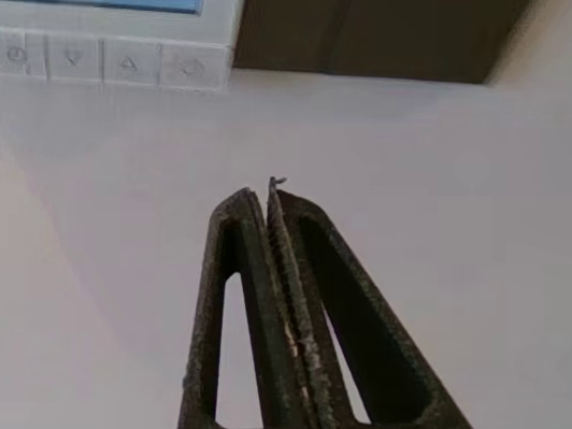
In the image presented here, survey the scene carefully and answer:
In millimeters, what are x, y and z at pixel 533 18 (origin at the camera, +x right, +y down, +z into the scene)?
(74, -59, 229)

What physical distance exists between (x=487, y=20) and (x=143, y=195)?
0.130 m

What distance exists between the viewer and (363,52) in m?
0.213

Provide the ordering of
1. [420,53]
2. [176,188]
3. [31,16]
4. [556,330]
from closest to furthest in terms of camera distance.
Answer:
[31,16] → [420,53] → [176,188] → [556,330]

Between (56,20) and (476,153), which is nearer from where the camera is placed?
(56,20)

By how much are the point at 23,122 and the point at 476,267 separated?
0.200 metres

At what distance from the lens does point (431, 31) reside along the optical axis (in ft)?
0.694

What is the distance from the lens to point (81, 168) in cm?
24.8

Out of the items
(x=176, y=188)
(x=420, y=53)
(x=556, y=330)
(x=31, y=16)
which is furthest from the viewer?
(x=556, y=330)

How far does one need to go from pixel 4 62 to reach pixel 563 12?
16.8 centimetres

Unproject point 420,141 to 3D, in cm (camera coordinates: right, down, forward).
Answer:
(4.6, -2.6, 26.0)

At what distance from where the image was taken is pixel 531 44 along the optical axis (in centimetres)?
23.6

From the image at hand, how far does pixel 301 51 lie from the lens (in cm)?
21.0

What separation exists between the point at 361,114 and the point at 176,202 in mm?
76

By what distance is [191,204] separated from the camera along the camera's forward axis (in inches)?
10.58

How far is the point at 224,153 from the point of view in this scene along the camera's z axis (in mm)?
251

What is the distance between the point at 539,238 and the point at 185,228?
0.147 metres

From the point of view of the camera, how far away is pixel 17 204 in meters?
0.257

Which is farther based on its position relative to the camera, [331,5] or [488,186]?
[488,186]

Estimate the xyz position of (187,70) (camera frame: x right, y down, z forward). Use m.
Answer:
(-0.029, -0.041, 0.199)

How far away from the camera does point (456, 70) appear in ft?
0.735

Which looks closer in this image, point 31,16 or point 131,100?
point 31,16
